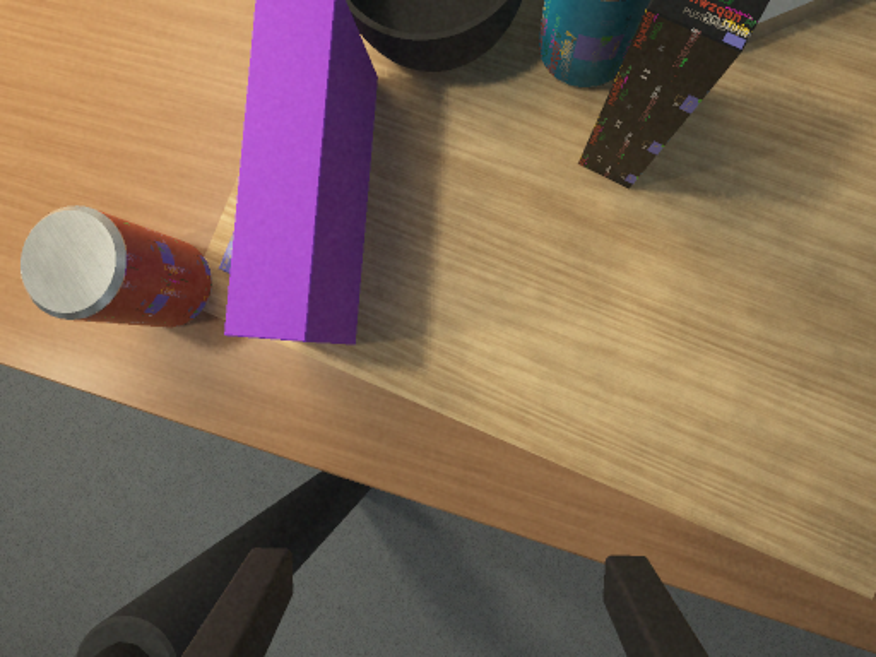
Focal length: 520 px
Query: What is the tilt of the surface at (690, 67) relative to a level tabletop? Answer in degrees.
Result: 90
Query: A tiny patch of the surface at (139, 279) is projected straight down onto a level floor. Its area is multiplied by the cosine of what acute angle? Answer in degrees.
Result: 90
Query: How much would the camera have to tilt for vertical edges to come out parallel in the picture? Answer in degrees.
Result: 83
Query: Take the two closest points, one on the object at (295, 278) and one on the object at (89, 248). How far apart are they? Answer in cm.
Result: 7.3
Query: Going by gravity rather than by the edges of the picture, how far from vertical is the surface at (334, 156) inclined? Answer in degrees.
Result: 0
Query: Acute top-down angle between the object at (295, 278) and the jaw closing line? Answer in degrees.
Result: 86
